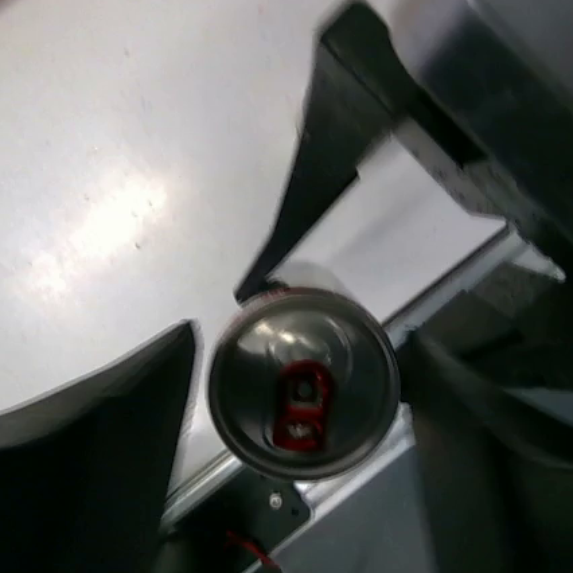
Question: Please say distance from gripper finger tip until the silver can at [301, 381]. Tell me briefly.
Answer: The silver can at [301, 381] is located 1.3 centimeters from the end effector's fingertips.

